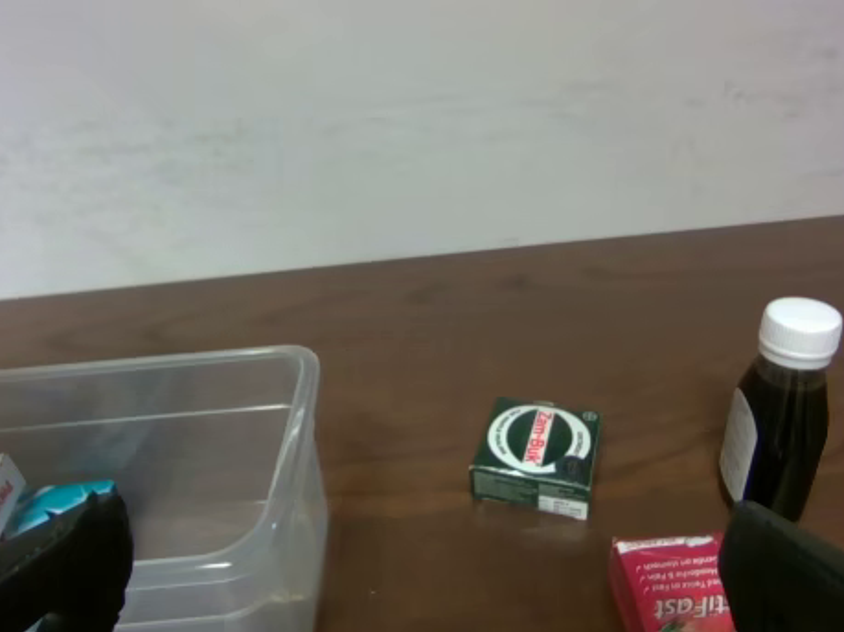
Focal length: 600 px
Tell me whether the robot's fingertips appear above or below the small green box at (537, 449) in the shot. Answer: In the shot, the robot's fingertips are below the small green box at (537, 449).
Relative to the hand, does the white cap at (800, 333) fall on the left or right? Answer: Measured against the claw, the white cap at (800, 333) lies right.
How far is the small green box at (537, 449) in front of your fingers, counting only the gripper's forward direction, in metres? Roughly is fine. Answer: The approach depth from the fingertips to the small green box at (537, 449) is about 0.19 metres.
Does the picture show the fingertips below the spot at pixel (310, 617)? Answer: No.
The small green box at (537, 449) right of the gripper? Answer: yes
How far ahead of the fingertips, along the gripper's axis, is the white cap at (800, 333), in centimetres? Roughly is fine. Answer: Depth-wise, along the approach, the white cap at (800, 333) lies in front of the fingers by 15 centimetres.
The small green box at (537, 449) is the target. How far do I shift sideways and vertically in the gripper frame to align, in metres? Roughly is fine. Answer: The alignment correction needed for the small green box at (537, 449) in the gripper's own frame is 0.06 metres right and 0.12 metres down.
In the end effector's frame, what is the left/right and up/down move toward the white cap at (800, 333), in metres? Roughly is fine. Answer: The in-plane displacement from the gripper axis to the white cap at (800, 333) amounts to 0.16 metres right and 0.03 metres down.
